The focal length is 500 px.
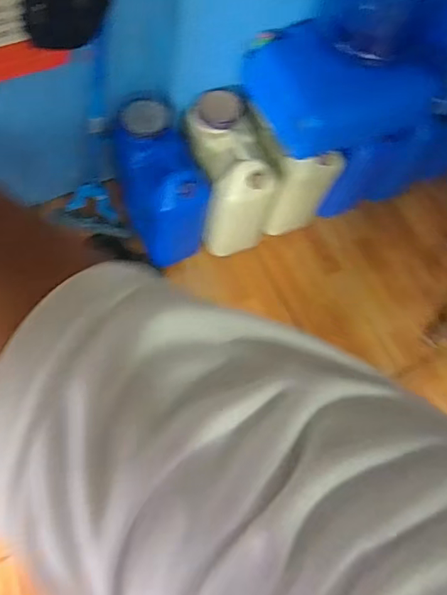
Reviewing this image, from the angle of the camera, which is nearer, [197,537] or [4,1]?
[197,537]

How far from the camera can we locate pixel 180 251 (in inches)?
56.67

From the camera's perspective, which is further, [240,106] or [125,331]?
[240,106]

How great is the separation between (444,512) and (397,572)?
19mm

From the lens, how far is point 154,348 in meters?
0.16

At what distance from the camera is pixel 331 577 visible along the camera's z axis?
13.3 centimetres

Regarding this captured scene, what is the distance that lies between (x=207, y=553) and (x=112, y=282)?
3.13 inches

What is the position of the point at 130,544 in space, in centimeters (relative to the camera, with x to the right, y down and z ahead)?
(-2.7, 6.3, 14.7)

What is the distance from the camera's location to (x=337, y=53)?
1.10 metres

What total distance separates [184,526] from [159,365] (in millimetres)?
41

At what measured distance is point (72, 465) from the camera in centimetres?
14.7

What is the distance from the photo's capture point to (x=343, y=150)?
1.28 metres

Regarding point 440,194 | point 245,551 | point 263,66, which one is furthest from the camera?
point 440,194

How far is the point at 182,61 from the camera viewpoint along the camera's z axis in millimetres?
1145

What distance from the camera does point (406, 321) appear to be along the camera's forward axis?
59.59 inches

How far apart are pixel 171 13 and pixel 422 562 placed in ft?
3.73

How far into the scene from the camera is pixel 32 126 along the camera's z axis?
1.13 m

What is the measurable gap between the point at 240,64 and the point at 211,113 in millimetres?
142

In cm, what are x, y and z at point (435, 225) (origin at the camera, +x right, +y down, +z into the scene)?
(65.1, -26.1, 167.5)

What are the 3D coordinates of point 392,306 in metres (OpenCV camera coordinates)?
(0.454, -0.006, 1.516)

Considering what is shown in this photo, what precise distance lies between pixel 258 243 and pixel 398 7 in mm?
713

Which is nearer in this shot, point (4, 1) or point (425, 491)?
point (425, 491)

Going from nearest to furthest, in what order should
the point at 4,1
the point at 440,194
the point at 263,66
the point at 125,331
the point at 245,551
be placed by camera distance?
the point at 245,551 < the point at 125,331 < the point at 4,1 < the point at 263,66 < the point at 440,194
